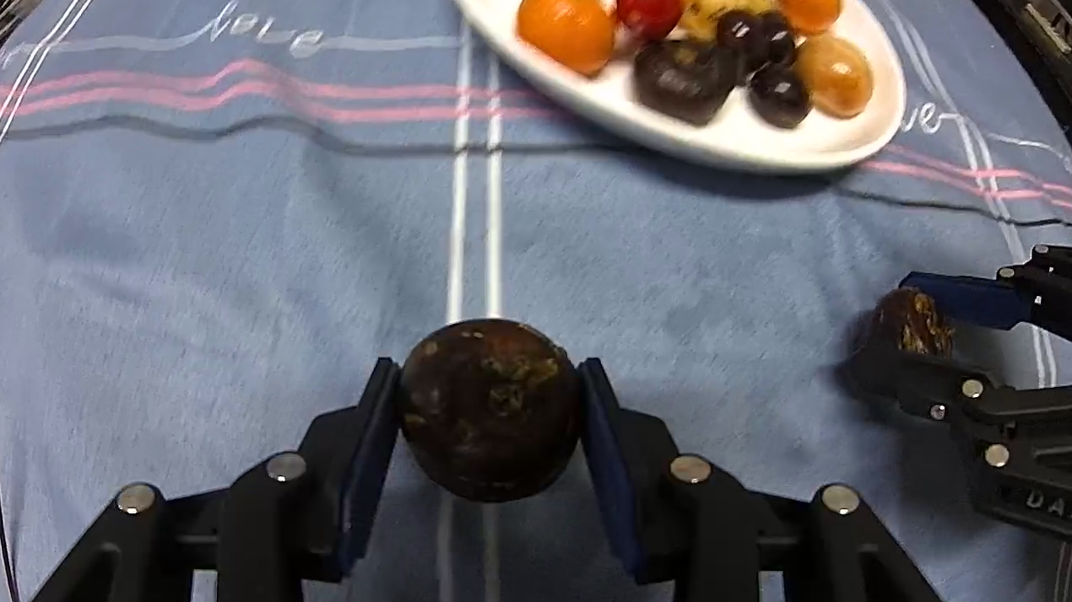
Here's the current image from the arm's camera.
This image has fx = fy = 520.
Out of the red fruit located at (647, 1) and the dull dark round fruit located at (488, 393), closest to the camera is the dull dark round fruit.
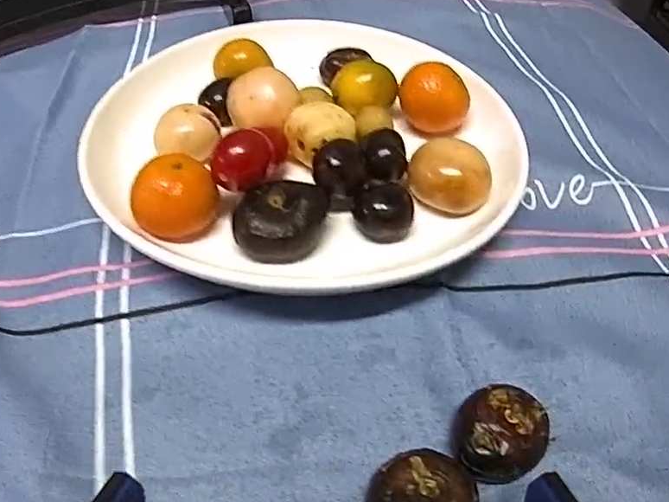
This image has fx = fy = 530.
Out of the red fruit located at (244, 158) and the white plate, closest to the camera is the red fruit.
